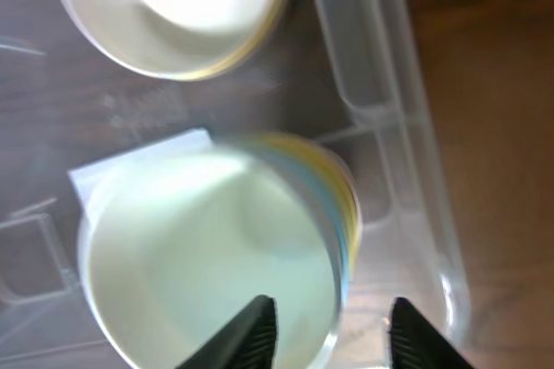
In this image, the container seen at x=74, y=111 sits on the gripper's left.
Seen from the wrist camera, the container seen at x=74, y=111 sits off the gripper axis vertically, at 2.0 cm up.
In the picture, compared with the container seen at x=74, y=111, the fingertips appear lower.
